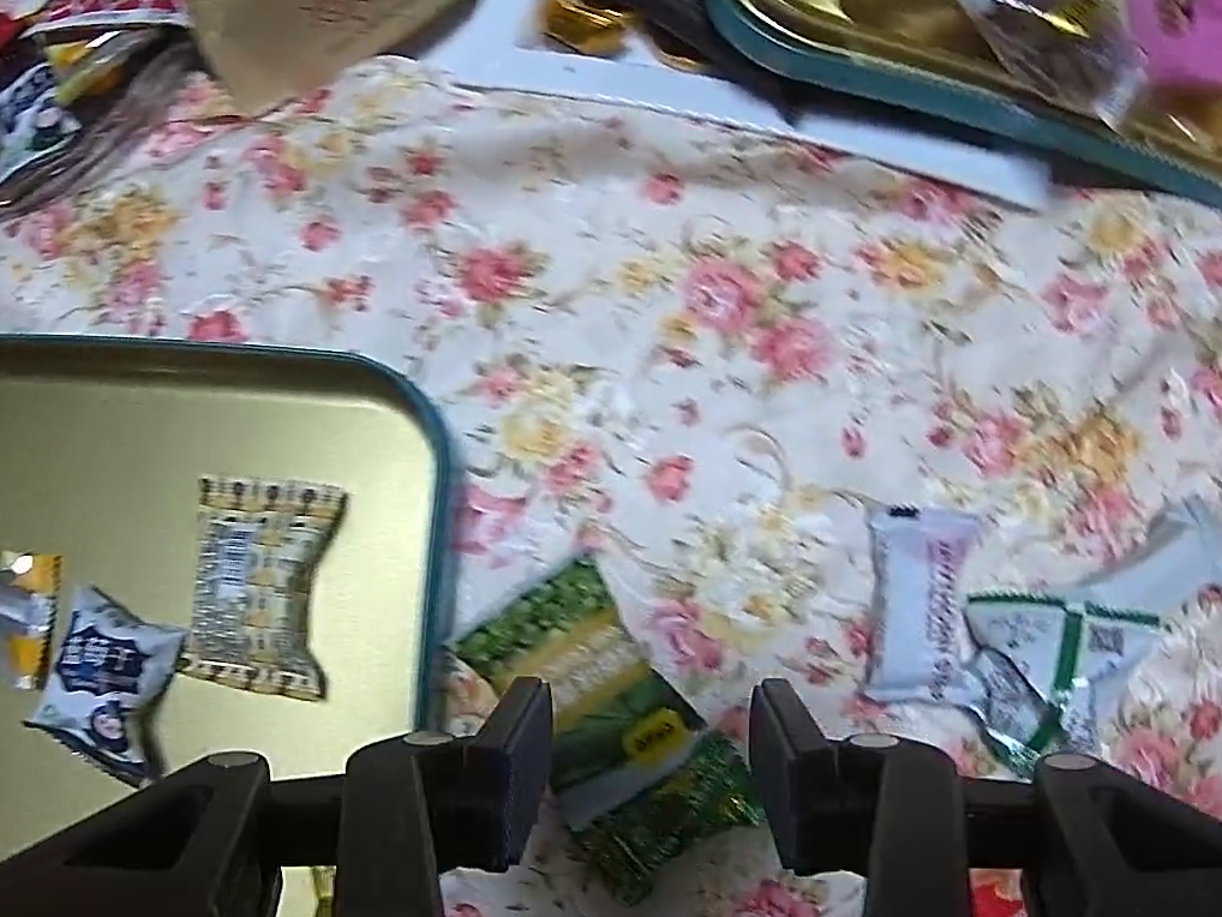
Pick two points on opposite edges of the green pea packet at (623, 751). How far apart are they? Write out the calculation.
Real size ~ 9.1 cm
Edges: (520, 594), (687, 848)
Apparent size = sqrt((687 - 520)**2 + (848 - 594)**2) = 304 px
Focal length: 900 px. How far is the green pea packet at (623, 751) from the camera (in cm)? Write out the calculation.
Depth = focal length * real size / apparent size = 900 * 9.1 / 304 = 26.9 cm
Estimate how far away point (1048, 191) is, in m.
0.294
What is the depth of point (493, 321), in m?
0.293
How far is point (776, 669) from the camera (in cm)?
27.3
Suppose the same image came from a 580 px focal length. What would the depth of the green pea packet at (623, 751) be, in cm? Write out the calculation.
Depth = focal length * real size / apparent size = 580 * 9.1 / 304 = 17.4 cm
